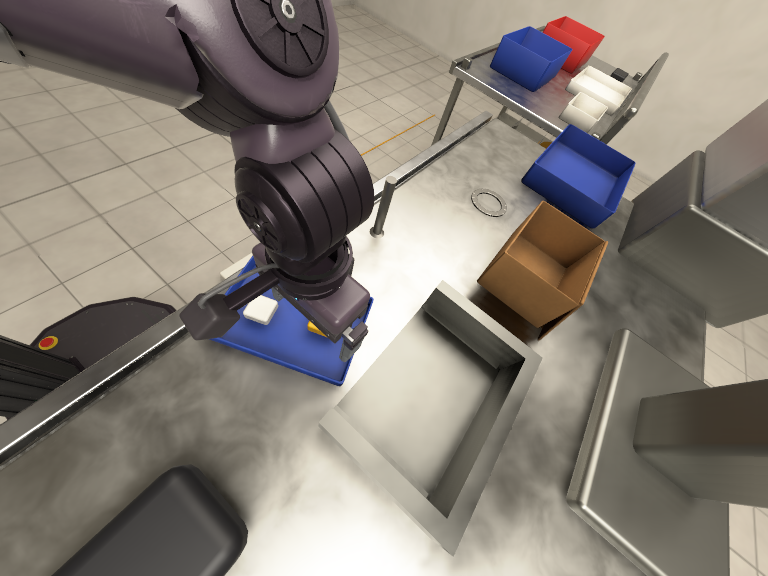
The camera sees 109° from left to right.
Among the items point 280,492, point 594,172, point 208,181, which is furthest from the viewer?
point 208,181

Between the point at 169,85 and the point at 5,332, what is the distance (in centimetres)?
182.6

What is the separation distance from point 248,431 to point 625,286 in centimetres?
77.7

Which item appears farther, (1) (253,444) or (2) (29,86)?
(2) (29,86)

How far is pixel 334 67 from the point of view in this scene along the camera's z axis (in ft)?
0.423

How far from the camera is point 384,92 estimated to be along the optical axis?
9.096 ft

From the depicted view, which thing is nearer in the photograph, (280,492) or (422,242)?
(280,492)

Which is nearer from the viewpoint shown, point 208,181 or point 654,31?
point 208,181

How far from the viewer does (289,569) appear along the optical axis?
0.934 feet

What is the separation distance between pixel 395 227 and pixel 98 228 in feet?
5.811

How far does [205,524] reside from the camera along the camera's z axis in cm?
25.0

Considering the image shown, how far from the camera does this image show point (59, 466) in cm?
28.7

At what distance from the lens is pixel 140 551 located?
0.764 feet

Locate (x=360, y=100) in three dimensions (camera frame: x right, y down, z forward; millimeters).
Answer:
(-223, -1778, 2603)

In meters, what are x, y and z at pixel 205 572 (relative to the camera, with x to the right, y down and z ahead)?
(-0.153, 0.244, 0.235)

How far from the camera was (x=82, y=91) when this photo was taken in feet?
6.255

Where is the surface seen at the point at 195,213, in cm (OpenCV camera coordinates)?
(-110.5, -43.7, 160.9)

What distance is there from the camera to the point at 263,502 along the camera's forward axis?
306 millimetres

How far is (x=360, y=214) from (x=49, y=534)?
426 mm

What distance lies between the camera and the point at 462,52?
3363 mm

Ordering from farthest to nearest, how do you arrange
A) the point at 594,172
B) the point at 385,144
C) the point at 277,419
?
the point at 385,144
the point at 594,172
the point at 277,419

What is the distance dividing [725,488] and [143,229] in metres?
2.149

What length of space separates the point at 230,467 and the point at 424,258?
0.425 m
